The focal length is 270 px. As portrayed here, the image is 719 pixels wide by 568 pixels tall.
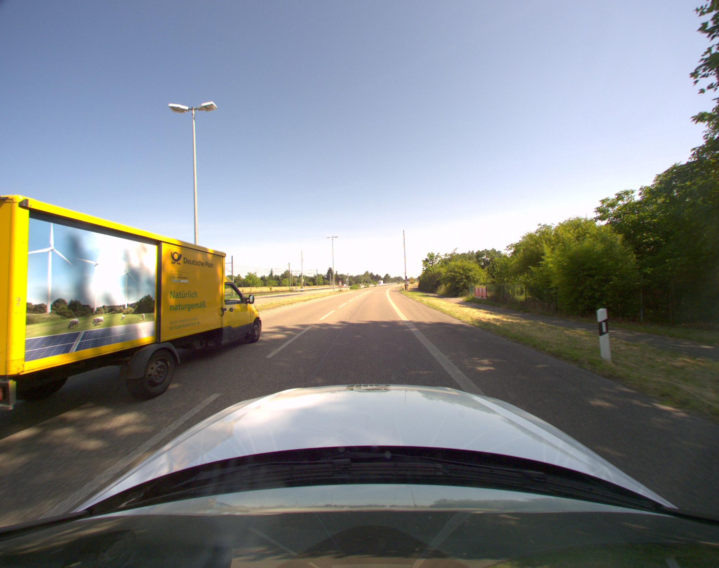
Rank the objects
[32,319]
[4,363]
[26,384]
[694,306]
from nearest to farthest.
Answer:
1. [4,363]
2. [32,319]
3. [26,384]
4. [694,306]

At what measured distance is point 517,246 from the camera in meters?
22.2

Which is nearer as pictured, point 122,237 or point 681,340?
point 122,237

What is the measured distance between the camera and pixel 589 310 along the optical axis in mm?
13813

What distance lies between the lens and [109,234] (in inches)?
118

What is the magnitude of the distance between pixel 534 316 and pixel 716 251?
7365mm

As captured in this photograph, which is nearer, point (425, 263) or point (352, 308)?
point (352, 308)

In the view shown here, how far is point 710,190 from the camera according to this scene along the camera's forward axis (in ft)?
35.6

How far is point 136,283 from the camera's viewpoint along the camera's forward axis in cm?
338

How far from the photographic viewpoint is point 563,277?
553 inches

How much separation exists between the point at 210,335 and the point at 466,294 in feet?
105

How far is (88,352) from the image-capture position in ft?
9.10

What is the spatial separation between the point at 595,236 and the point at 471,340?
40.7 feet

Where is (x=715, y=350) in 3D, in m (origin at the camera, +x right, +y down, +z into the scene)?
(8.88, 1.70, 6.80)

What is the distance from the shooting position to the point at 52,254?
251 centimetres

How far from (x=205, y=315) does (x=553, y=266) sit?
630 inches

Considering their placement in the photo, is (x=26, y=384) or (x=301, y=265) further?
(x=301, y=265)

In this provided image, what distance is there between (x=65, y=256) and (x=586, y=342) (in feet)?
32.9

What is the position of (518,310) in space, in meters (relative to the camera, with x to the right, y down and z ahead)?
(9.96, 1.81, 17.36)

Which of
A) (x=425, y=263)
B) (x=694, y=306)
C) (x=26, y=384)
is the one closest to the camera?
(x=26, y=384)

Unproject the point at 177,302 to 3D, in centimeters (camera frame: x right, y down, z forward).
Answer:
(-285, 31, 411)

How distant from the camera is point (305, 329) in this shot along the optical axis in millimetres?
9064

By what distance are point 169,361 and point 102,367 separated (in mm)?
1807
